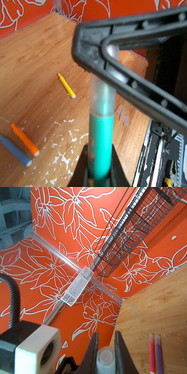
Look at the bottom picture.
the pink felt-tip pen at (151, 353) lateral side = Right
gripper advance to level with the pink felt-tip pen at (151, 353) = 16.9 cm
